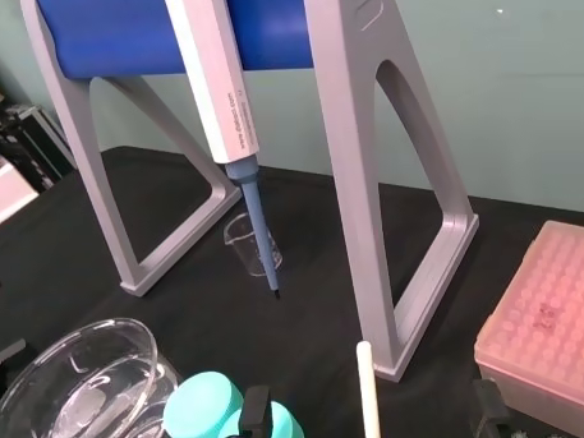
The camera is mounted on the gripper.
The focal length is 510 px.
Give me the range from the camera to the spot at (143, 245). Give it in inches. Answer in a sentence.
The photo places the spot at (143, 245) at a depth of 23.5 inches.
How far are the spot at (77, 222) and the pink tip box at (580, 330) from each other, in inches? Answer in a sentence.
A straight line from the spot at (77, 222) to the pink tip box at (580, 330) would be 24.2 inches long.
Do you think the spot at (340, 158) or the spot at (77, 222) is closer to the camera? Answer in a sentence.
Of the spot at (340, 158) and the spot at (77, 222), nearest the camera position is the spot at (340, 158).
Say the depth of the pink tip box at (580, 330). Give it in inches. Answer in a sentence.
Along the camera's viewing axis, the pink tip box at (580, 330) is 10.4 inches out.
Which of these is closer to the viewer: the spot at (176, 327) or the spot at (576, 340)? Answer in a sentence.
Between the spot at (176, 327) and the spot at (576, 340), the one that comes first in depth is the spot at (576, 340).
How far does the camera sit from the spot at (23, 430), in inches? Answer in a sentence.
The distance between the camera and the spot at (23, 430) comes out to 10.9 inches.
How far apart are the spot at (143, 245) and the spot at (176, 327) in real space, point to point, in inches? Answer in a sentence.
The actual distance between the spot at (143, 245) and the spot at (176, 327) is close to 6.4 inches.
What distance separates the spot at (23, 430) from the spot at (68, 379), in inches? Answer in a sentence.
The straight-line distance between the spot at (23, 430) and the spot at (68, 379) is 1.2 inches.
